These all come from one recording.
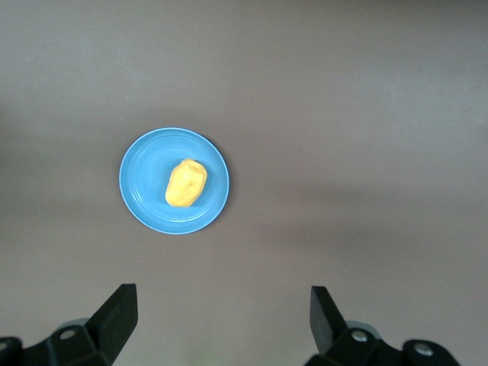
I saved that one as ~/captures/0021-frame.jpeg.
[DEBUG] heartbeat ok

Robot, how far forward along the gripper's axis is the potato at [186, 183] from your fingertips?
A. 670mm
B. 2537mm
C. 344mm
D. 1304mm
C
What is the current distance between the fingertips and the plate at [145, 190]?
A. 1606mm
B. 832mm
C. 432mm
C
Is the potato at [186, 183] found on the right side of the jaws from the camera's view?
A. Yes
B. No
B
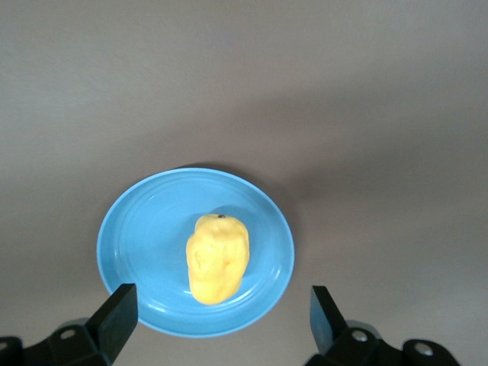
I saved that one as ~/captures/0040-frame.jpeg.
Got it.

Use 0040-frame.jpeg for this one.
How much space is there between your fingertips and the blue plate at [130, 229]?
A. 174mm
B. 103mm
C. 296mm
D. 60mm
A
